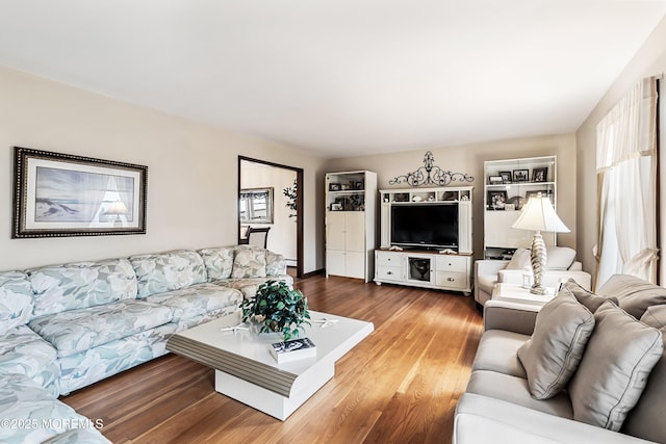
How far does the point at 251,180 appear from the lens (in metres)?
7.50

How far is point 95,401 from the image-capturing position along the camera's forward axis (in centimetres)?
199

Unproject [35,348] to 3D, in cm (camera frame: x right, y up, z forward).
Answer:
(-174, -75, 184)

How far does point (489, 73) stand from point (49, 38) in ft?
10.5

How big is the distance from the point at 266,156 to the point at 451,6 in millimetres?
3636

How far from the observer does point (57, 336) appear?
2010mm

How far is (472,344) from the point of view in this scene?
2891 mm

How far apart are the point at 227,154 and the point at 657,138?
4.22 m

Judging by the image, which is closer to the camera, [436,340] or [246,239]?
[436,340]

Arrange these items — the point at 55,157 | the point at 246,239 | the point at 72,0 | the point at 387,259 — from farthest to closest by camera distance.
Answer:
the point at 246,239, the point at 387,259, the point at 55,157, the point at 72,0

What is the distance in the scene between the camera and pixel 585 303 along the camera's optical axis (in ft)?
4.87

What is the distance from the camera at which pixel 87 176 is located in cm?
292

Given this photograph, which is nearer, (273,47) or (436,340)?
(273,47)

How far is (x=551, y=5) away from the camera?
5.72ft

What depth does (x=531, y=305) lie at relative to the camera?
223 cm

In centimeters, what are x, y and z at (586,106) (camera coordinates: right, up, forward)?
(270, 123, 334)

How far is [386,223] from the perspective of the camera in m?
5.60

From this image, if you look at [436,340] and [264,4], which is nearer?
[264,4]

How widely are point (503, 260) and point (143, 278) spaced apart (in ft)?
14.5

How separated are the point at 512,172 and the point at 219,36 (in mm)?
4360

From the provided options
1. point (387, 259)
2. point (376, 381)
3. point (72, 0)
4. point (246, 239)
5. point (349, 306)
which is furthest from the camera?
point (246, 239)

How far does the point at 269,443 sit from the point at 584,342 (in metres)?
1.53

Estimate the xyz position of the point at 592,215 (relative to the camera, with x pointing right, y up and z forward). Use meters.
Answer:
(2.94, 0.07, 3.55)
